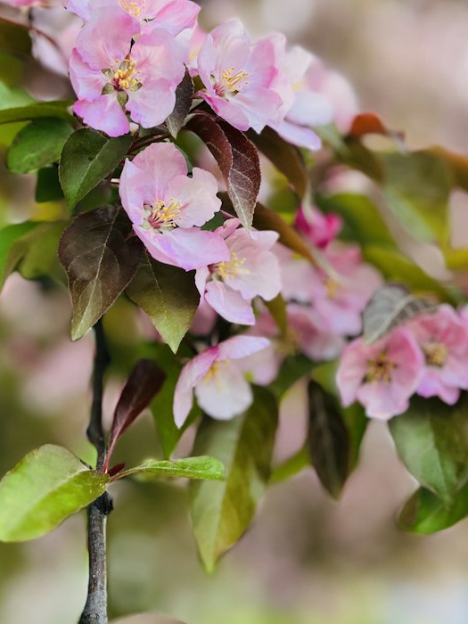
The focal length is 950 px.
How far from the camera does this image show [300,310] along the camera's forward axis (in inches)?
21.9

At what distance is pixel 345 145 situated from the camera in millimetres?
616

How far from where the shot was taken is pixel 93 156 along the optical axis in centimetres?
43

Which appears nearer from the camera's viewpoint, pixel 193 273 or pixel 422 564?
pixel 193 273

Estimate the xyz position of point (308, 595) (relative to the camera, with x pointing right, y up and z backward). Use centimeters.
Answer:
(33, -125, -436)

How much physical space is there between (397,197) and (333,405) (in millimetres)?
157

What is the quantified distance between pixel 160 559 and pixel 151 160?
2.67 metres

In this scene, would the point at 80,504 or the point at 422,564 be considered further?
the point at 422,564

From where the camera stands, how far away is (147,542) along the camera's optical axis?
8.94ft

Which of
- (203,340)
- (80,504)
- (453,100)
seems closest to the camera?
(80,504)

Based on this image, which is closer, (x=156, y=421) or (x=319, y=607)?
(x=156, y=421)

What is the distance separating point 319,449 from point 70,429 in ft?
6.96

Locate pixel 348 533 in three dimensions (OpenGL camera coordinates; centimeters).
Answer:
(48, -93, -410)

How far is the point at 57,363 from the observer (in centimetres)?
220

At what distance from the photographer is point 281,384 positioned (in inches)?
21.8

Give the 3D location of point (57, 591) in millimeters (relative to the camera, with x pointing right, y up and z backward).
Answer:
(-633, -997, -3529)

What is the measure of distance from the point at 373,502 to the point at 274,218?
12.4ft

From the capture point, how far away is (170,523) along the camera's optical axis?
8.17 ft

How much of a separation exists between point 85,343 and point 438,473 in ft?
5.38

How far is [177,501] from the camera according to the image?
93.9 inches

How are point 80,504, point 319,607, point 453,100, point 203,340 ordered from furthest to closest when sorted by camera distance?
point 319,607 > point 453,100 > point 203,340 > point 80,504

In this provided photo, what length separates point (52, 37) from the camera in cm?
55

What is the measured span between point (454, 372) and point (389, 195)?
16cm
